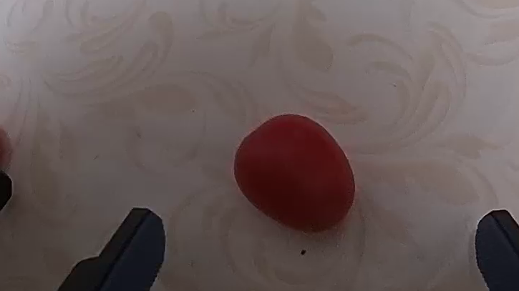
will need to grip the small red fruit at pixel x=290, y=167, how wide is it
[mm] Somewhere near 34 millimeters.
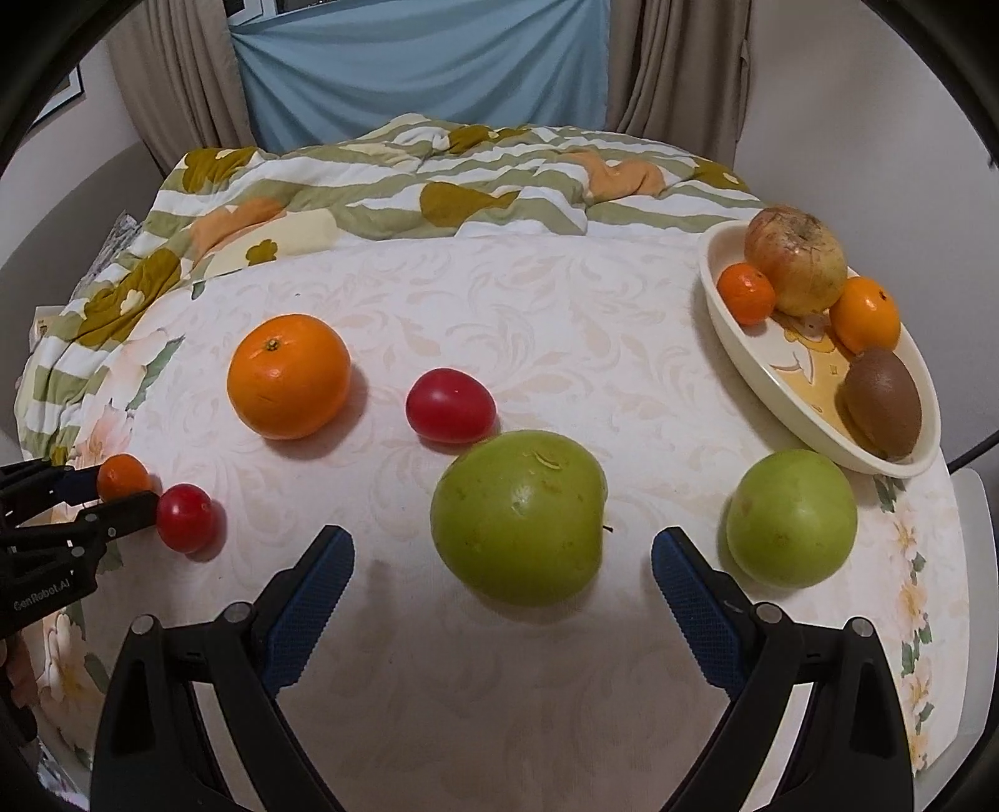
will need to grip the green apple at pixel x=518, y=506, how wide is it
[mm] Somewhere near 47 millimeters.
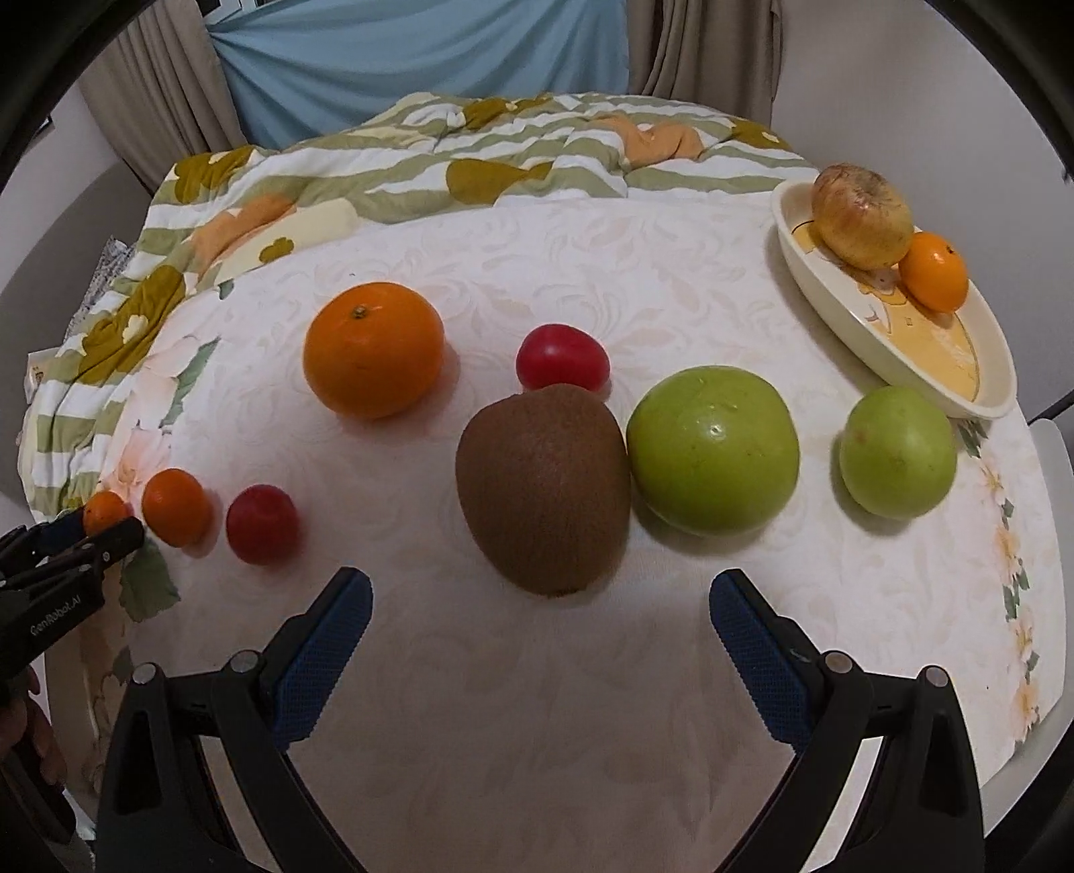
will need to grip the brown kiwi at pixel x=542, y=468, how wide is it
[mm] Somewhere near 49 millimeters.
